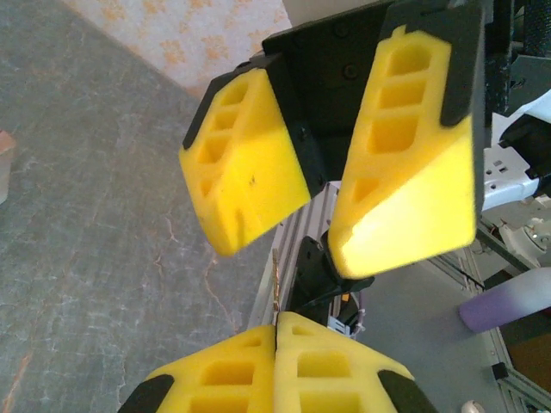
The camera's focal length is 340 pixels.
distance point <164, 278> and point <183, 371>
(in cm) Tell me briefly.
Looks like 37.0 centimeters.
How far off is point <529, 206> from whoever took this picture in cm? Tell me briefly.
The camera is 120.7 centimeters from point <529, 206>.
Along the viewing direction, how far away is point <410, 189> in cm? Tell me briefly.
I'd say 7.0 centimeters.
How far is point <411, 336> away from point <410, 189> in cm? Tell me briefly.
It comes to 63.8 centimeters.
